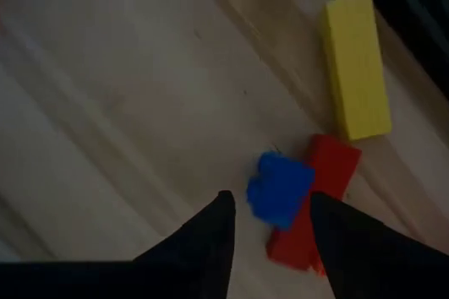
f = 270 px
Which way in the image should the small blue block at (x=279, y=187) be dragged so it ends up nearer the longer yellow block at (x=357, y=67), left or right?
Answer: Right.
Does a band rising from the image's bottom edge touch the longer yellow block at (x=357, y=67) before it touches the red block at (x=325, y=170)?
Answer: No.
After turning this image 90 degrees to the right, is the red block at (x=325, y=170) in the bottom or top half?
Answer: Bottom.
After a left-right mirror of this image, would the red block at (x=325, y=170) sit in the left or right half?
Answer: Left.
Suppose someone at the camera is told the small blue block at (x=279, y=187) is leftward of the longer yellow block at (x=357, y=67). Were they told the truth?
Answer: Yes.
